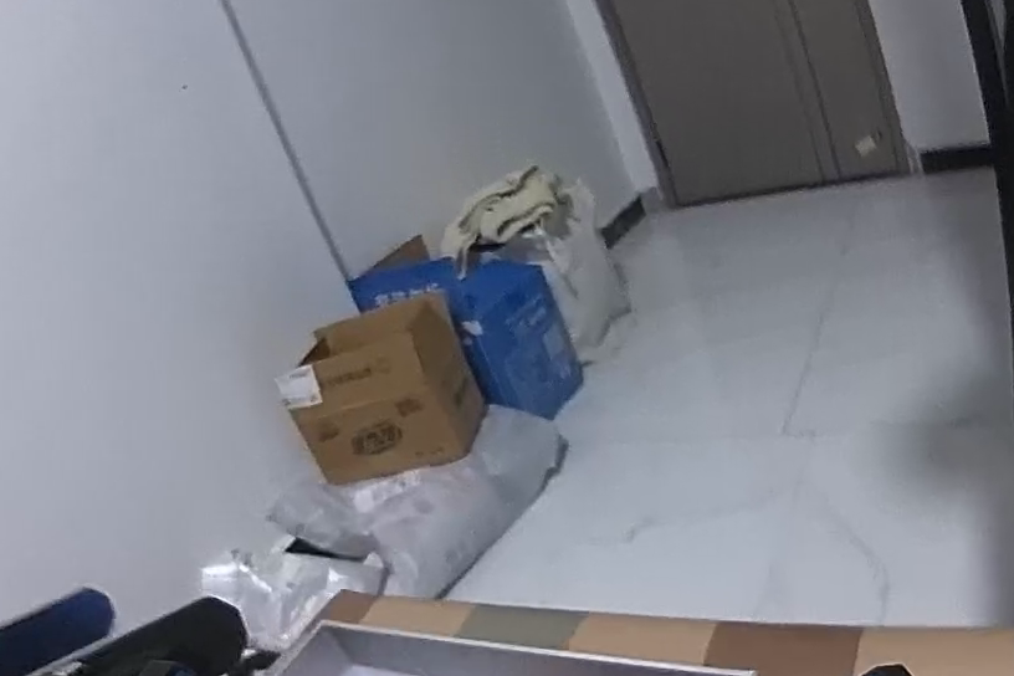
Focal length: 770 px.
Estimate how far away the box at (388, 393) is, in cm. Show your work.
Actual size ≈ 29.2 cm
Edge pixels: (297, 426), (467, 366)
Apparent size = √((467 − 297)² + (426 − 366)²) = 180 px
Distance = focal length × actual size ÷ apparent size = 770 × 29.2 ÷ 180 = 124.9 cm
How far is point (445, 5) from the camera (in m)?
1.67
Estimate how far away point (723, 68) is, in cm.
216.4
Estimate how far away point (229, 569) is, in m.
1.09
